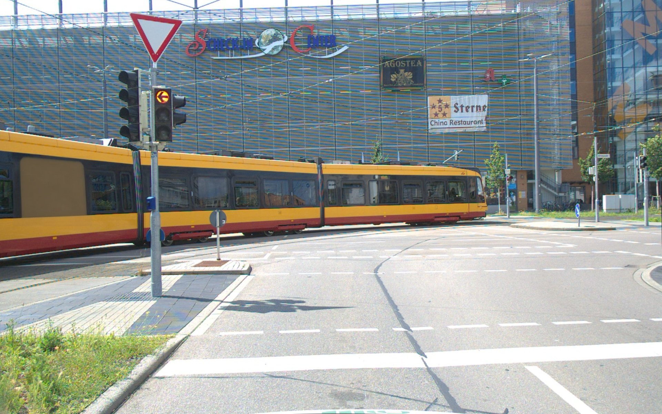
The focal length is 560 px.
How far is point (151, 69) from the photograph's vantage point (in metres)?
8.96

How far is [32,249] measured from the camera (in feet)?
47.7

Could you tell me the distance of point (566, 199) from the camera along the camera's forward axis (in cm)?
6598

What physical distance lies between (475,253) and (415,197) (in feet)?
60.3

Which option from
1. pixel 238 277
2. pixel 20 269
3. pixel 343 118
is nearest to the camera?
pixel 238 277

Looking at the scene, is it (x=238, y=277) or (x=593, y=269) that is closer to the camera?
(x=238, y=277)

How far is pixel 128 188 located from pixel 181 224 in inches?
104

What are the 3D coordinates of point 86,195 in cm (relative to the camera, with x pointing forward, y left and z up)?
(1663, 747, 22)

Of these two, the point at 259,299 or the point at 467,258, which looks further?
the point at 467,258

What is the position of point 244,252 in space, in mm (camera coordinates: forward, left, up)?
(16481, 2732, -1386)

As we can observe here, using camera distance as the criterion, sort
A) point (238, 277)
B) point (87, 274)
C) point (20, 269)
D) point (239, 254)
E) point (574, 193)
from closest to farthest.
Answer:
point (238, 277) < point (87, 274) < point (20, 269) < point (239, 254) < point (574, 193)

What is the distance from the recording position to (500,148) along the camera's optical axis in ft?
211

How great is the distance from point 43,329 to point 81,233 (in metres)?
10.7

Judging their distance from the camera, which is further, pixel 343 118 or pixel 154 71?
pixel 343 118

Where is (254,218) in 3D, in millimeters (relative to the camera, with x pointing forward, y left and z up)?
(24009, 3532, -591)

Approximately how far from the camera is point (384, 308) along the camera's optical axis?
808 cm

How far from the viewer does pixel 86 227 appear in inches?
651

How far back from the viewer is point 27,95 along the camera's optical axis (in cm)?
6544

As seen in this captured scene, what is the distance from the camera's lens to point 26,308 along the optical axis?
26.4 feet

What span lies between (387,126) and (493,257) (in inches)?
2002

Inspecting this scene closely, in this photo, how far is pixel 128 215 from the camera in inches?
730

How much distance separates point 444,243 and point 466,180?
16027 millimetres

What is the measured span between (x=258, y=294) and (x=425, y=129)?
57433mm
